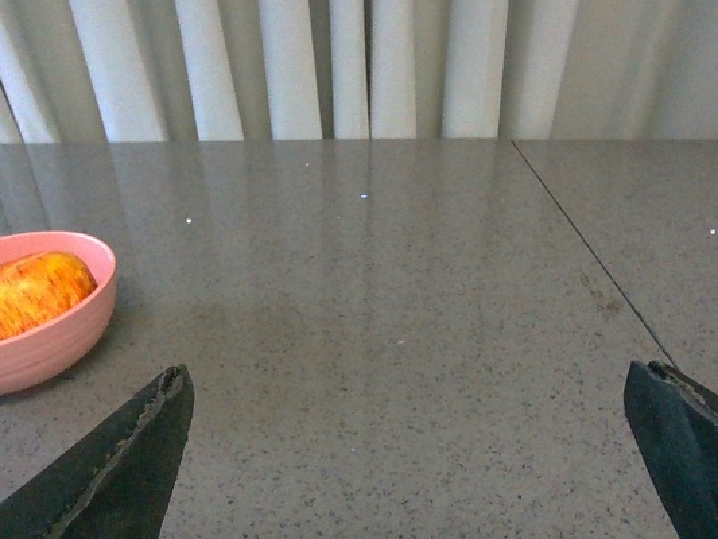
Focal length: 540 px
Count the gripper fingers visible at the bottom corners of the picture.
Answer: Two gripper fingers
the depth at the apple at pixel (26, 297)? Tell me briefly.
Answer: Maybe 307 mm.
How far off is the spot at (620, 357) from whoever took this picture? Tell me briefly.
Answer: 345 mm or so.
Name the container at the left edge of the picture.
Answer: A pink bowl
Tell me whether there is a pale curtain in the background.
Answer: Yes, a pale curtain hangs across the background.
